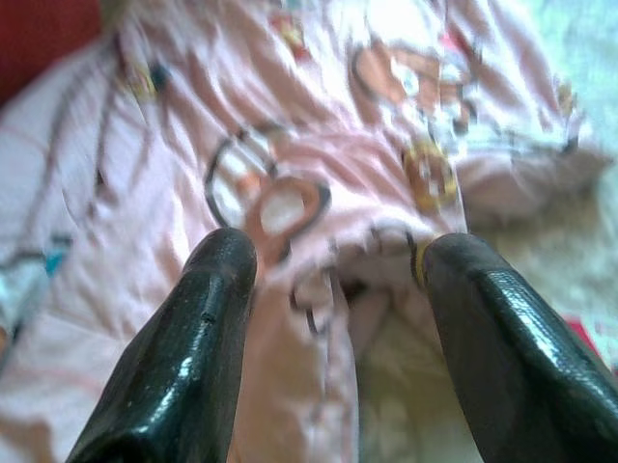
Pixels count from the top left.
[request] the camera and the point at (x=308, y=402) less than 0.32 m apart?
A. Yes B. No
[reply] A
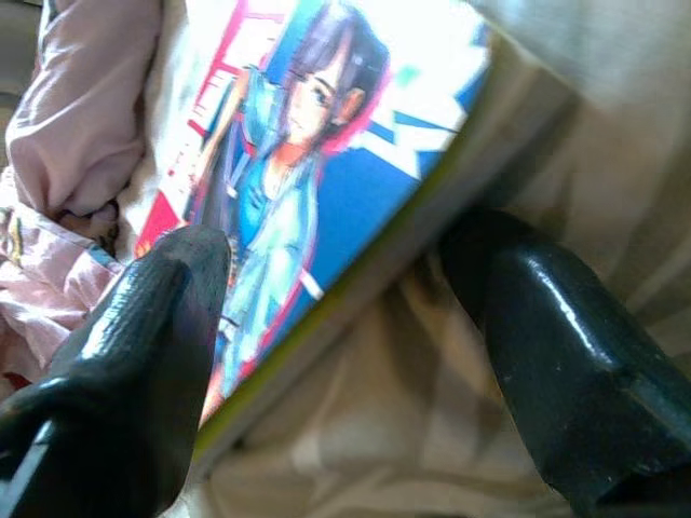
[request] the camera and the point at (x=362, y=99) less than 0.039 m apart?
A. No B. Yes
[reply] A
